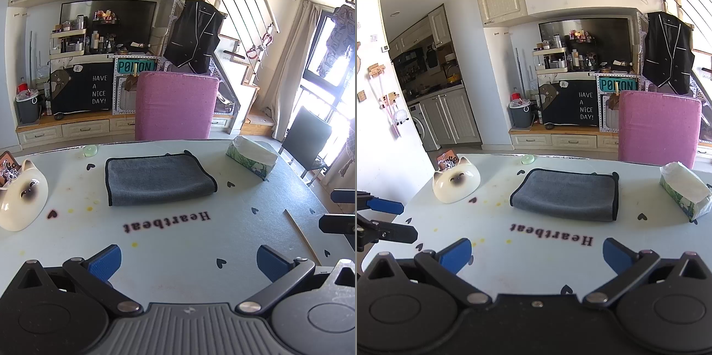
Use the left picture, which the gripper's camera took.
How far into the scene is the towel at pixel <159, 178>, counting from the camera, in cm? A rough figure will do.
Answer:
58 cm
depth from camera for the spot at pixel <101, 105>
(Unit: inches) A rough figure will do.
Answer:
72 in
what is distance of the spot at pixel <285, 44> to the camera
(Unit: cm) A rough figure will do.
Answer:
215 cm
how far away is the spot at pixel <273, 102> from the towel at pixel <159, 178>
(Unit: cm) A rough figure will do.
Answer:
276 cm
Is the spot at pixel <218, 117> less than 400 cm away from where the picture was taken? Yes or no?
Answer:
Yes
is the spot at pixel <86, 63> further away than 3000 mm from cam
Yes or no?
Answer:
No
